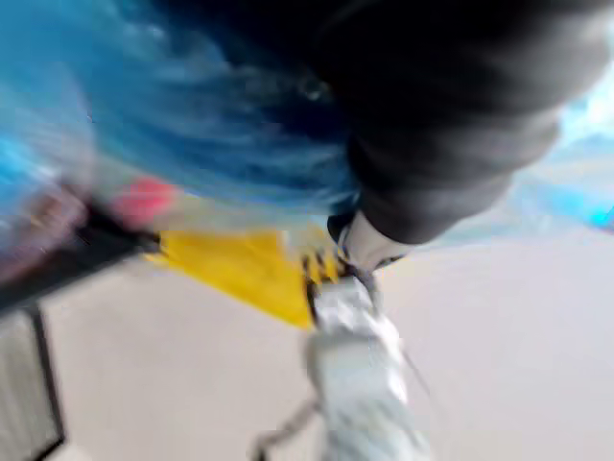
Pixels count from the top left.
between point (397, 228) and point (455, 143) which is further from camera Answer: point (397, 228)
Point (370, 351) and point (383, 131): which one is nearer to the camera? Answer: point (383, 131)
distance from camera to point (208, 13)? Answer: about 4.5 inches
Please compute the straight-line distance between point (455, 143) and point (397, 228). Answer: about 1.6 inches
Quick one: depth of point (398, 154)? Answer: about 2.6 inches
